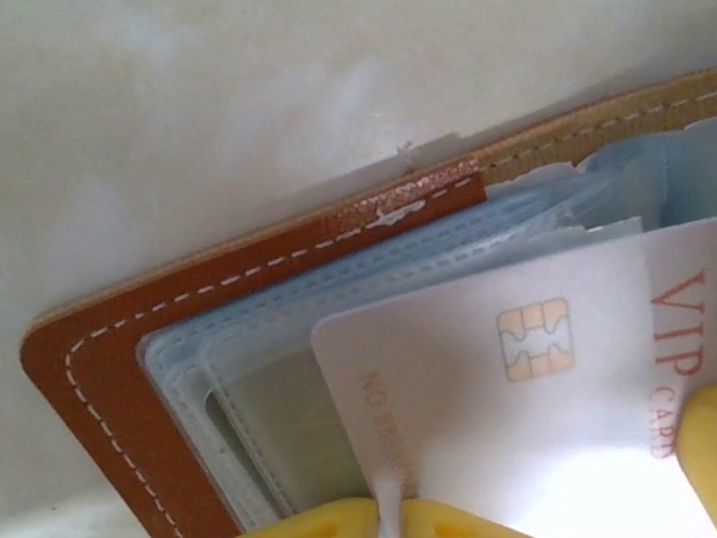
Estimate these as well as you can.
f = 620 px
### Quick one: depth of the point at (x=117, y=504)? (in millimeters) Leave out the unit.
87

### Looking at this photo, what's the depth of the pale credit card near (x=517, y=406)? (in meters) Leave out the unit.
0.081

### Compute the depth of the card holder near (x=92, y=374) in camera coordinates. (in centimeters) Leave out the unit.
7.2

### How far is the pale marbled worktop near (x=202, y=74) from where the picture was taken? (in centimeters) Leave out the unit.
6.6

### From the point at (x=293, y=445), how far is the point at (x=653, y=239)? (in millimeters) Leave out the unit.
51

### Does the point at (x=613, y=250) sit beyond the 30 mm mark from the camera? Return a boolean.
True

